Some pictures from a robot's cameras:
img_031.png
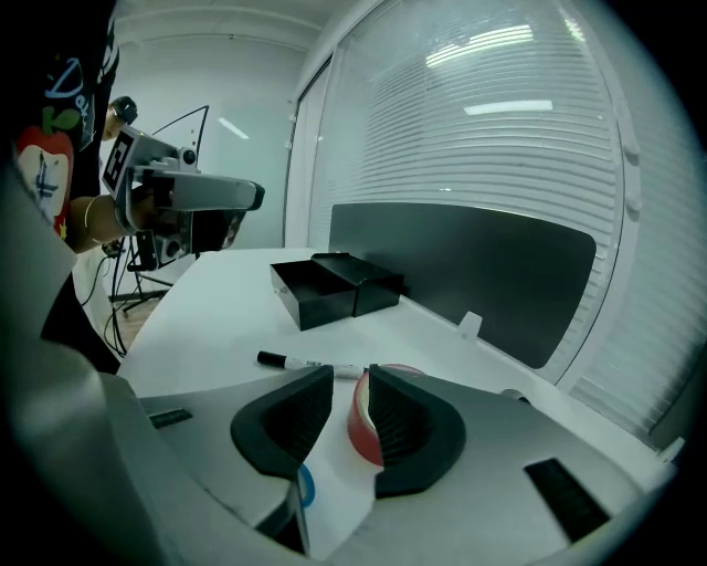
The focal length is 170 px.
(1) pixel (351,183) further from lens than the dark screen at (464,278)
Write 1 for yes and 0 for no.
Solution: 1
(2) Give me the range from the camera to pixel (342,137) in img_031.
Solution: About 66.0 cm.
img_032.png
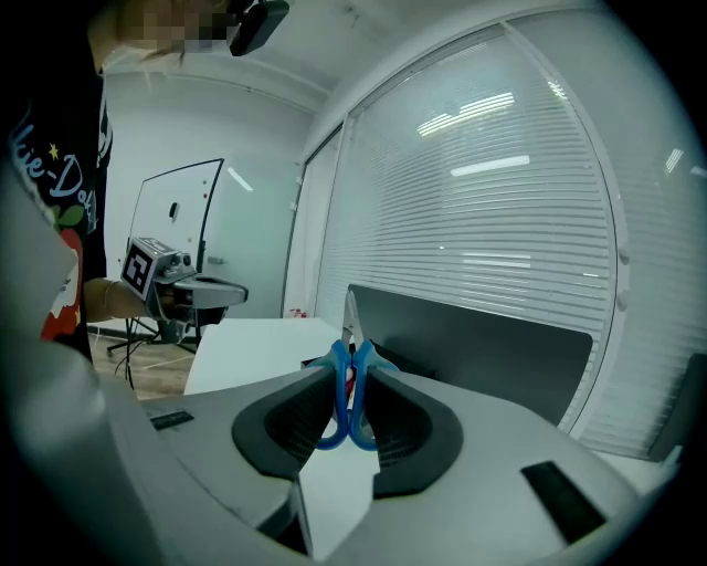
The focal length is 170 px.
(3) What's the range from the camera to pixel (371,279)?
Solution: About 69.7 cm.
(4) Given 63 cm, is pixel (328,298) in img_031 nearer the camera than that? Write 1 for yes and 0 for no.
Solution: 1
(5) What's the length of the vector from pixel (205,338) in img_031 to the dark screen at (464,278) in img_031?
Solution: About 46.9 cm.
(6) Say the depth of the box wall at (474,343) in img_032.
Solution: About 32.7 cm.
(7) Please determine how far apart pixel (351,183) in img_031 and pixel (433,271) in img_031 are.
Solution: About 51.4 cm.
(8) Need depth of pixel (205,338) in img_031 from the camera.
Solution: About 20.3 cm.
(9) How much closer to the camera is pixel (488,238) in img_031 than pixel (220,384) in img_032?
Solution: 5.0 cm.
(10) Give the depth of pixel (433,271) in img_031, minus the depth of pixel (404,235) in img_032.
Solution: -23.8 cm.
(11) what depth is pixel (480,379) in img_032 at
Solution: About 29.8 cm.
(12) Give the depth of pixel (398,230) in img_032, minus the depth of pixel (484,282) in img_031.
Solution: 34.9 cm.
